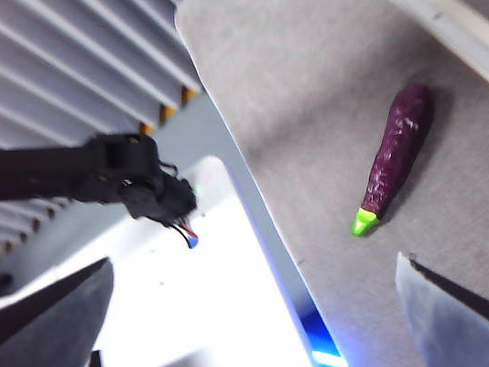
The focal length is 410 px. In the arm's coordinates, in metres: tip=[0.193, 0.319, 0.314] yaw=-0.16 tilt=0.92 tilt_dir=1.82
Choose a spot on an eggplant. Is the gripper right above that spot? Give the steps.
Eggplant: pixel (411, 109)
Where the gripper would land: (408, 346)
Offset right in the picture ≈ 0.041 m
Offset up in the picture ≈ 0.216 m
Picture right, in the arm's axes = (cos(yaw), sin(yaw)) = (cos(-0.16), sin(-0.16)) = (0.987, -0.159)
Picture up, in the arm's axes = (-sin(yaw), cos(yaw)) = (0.159, 0.987)
Move = offset right × picture right + offset up × picture up = 0.041 × (0.987, -0.159) + 0.216 × (0.159, 0.987) = (0.075, 0.207) m
Goal = tip + move = (0.193, 0.319) + (0.075, 0.207) = (0.268, 0.526) m
Length of the move = √(0.075² + 0.207²) = 0.220 m
Lined up (within 0.02 m)? 0.220 ≥ 0.02, so no
